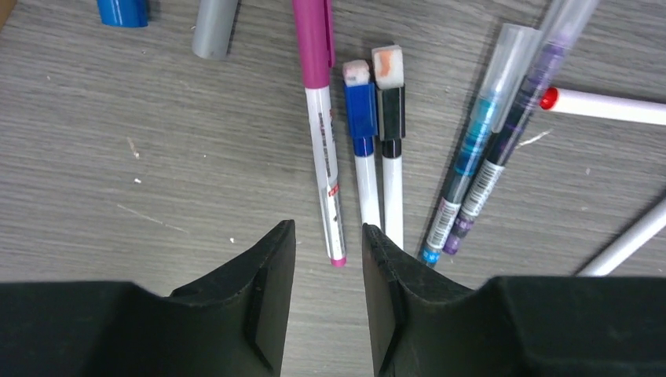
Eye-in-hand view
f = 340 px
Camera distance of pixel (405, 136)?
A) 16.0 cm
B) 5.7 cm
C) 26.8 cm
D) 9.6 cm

A) 16.0 cm

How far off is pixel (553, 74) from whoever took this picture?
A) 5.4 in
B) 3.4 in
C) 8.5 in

A) 5.4 in

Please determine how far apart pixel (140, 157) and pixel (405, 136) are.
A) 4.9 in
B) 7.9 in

A) 4.9 in

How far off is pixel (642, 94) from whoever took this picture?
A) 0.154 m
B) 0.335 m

A) 0.154 m

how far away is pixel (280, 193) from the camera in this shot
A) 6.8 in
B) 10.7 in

A) 6.8 in

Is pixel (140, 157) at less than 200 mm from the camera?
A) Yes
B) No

A) Yes

